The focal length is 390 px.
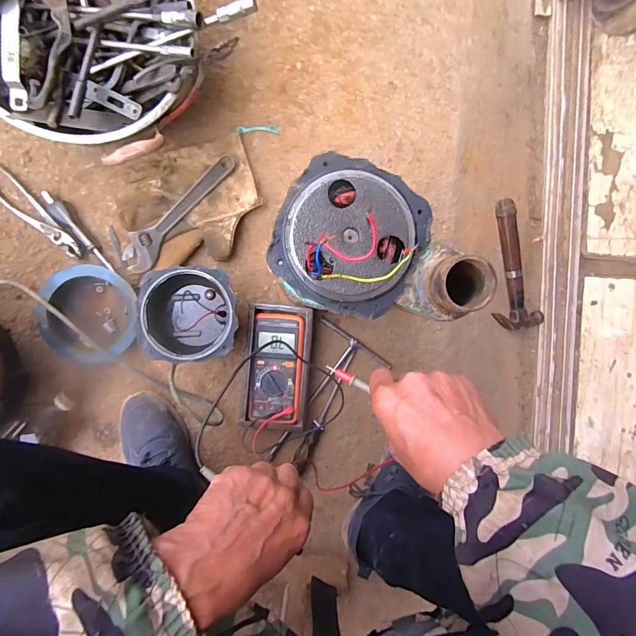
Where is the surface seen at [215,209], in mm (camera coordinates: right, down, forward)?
(-173, -183, 653)

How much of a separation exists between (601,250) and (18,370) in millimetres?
1142

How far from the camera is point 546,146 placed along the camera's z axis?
79.3 centimetres

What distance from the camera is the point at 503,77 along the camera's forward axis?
755 millimetres

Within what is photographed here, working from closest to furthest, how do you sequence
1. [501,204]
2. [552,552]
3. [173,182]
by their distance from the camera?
[552,552] → [173,182] → [501,204]

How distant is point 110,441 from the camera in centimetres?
68.3

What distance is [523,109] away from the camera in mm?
782

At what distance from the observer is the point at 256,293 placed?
684mm

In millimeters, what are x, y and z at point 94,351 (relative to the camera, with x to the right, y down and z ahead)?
(-380, 57, 662)

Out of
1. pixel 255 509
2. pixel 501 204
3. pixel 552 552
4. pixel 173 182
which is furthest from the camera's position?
pixel 501 204

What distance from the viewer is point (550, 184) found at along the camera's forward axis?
795 mm

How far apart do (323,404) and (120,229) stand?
1.505 ft

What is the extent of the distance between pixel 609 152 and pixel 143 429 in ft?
3.483

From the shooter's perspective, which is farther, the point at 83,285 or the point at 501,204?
the point at 501,204

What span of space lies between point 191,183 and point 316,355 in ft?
1.187

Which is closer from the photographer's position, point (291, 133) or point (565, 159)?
point (291, 133)

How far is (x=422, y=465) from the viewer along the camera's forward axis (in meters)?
0.282

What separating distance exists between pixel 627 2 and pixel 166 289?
102.5cm

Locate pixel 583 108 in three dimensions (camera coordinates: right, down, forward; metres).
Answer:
(0.548, -0.432, 0.802)

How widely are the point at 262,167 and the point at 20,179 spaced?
40.6 cm

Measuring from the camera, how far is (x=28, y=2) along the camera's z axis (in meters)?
0.499

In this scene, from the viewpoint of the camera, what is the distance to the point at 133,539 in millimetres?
250

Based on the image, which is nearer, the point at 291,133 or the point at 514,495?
the point at 514,495
